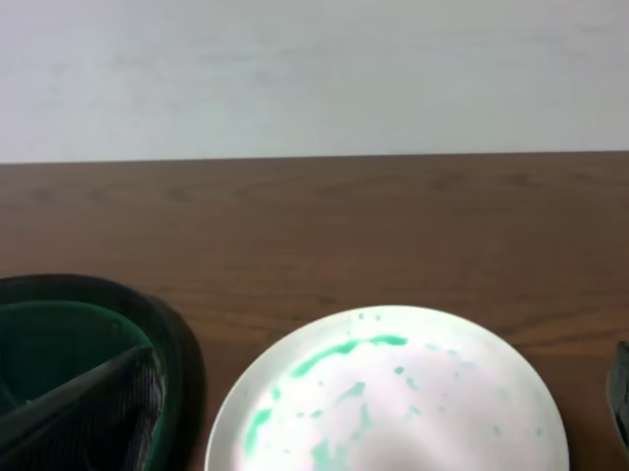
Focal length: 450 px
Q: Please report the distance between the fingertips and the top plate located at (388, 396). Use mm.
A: 196 mm.
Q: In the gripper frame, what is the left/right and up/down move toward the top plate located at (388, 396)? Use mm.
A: 6 mm right / 142 mm down.
